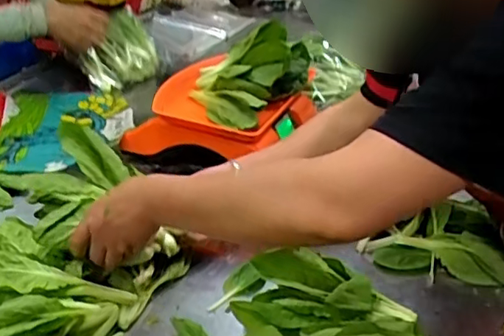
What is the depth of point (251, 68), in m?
0.874
